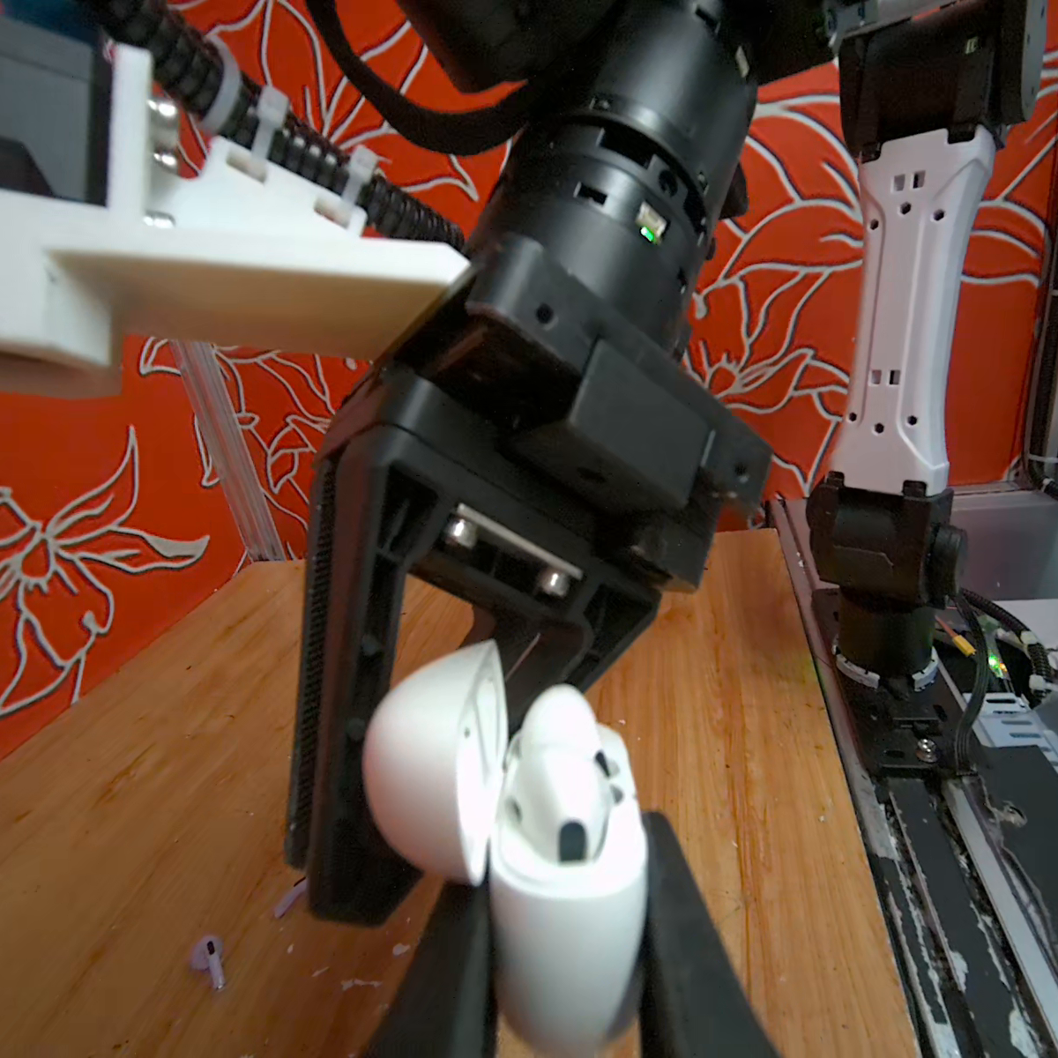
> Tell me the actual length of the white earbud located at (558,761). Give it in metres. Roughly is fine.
0.02 m
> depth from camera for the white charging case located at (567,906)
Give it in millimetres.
67 mm
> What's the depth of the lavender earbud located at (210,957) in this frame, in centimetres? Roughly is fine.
33 cm
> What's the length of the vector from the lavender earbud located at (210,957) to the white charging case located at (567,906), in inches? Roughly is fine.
15 in
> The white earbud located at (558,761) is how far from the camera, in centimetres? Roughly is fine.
8 cm
